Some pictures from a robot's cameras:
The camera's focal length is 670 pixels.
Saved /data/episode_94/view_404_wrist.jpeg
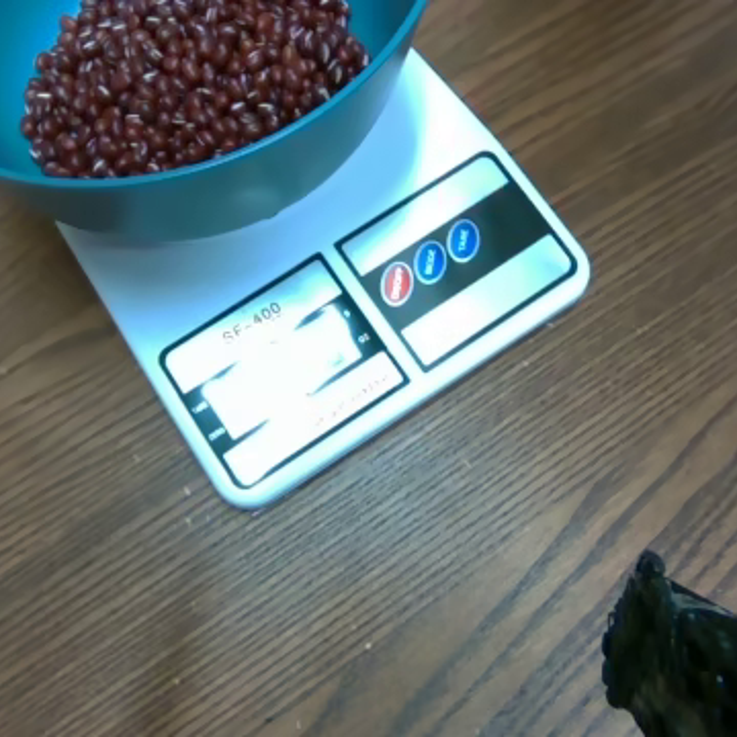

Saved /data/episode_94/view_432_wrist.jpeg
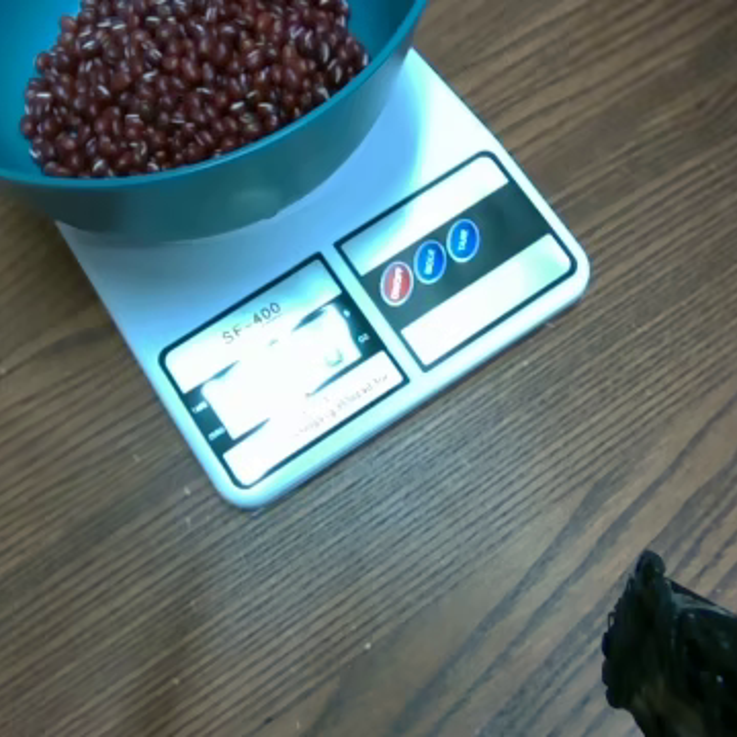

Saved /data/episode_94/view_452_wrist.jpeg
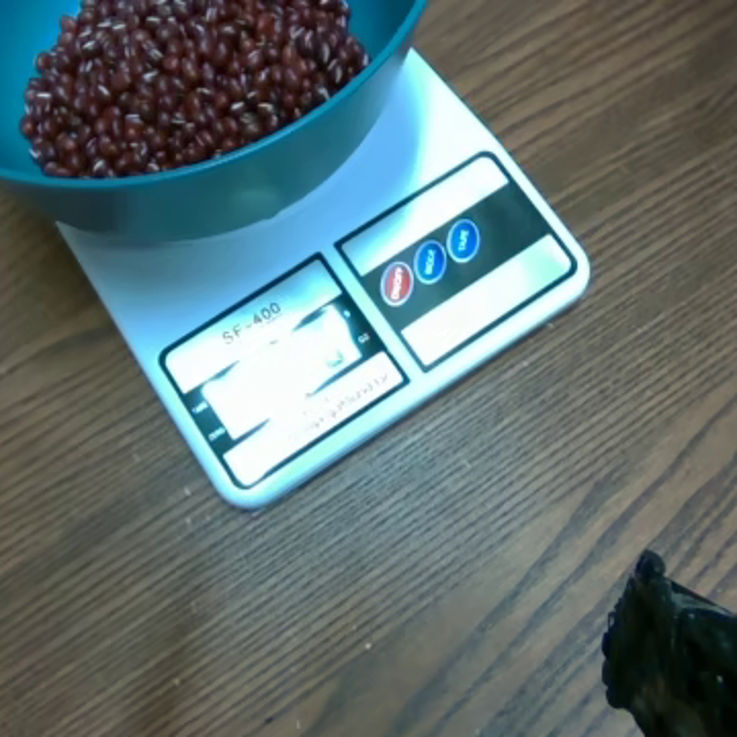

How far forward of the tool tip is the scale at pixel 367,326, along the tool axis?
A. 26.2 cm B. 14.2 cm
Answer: B.
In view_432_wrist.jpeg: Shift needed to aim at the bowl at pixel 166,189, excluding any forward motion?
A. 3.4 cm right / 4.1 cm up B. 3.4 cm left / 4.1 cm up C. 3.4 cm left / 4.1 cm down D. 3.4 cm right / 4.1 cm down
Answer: B.
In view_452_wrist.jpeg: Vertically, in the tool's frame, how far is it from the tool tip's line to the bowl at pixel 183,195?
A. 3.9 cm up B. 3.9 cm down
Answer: A.
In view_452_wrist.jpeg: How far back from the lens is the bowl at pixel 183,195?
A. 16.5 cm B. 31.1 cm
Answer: A.
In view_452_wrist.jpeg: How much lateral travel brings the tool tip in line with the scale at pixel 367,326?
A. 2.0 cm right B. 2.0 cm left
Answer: A.
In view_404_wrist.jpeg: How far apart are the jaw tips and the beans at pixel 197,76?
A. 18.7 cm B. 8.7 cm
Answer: A.
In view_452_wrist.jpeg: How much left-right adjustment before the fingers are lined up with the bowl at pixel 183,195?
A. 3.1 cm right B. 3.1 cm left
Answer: B.
